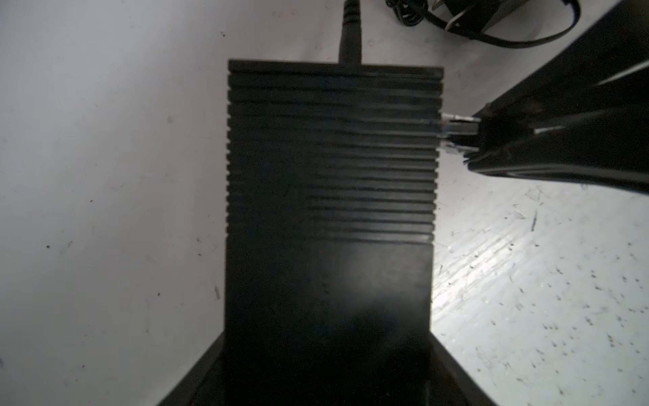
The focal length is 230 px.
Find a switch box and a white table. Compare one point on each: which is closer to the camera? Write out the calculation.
Switch box: pixel (330, 176), depth ≈ 6.9 cm
White table: pixel (105, 210), depth ≈ 14.8 cm
Depths: 6.9 < 14.8
Answer: switch box
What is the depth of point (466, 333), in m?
0.129
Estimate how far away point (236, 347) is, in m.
0.071
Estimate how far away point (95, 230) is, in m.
0.149
